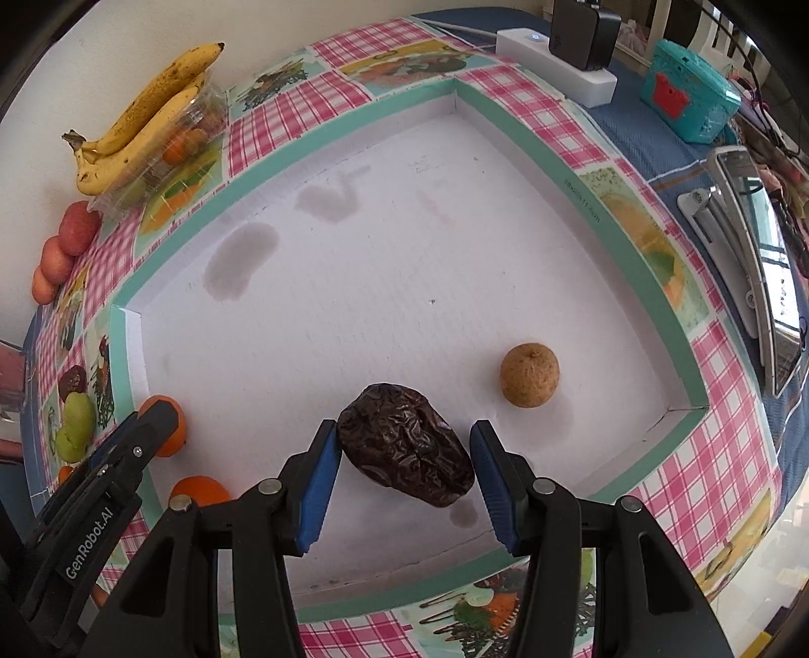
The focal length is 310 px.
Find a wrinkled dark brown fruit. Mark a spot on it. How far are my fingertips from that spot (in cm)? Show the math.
Where the fingertips would meet: at (405, 433), depth: about 12.9 cm
Wrinkled dark brown fruit: at (392, 435), depth: about 10.1 cm
Ahead = object depth - fingertip depth = 10.1 - 12.9 = -2.8 cm
Right of the fingertips: about -0.5 cm
Down from the fingertips: about -0.7 cm
Distance = sqrt(ahead^2 + right^2 + down^2) = sqrt((-2.8)^2 + (-0.5)^2 + (-0.7)^2) = 2.9 cm
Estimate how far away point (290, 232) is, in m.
0.167
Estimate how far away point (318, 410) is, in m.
0.142
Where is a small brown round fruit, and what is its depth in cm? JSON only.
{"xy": [529, 368], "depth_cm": 11.0}
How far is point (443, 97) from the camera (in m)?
0.152
